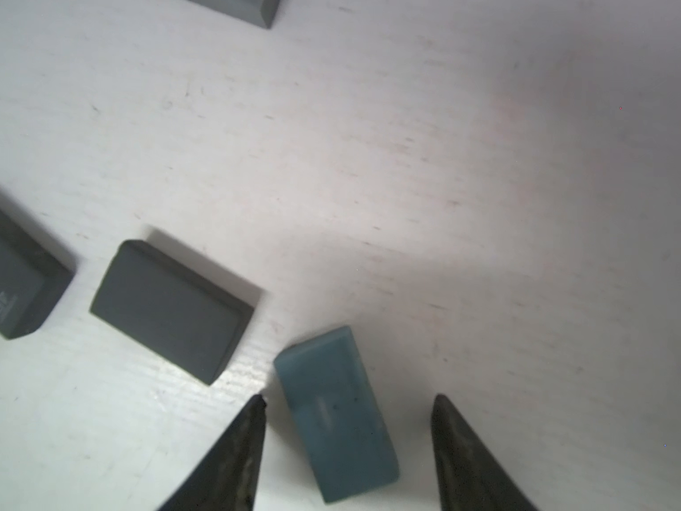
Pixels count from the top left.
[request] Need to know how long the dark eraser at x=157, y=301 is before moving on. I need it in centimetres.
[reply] 4.4 centimetres
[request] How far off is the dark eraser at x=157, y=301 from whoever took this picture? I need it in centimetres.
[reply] 9.1 centimetres
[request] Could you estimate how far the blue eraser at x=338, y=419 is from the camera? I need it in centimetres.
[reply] 9.0 centimetres
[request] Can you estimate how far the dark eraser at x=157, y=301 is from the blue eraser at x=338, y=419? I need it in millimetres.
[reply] 64 millimetres
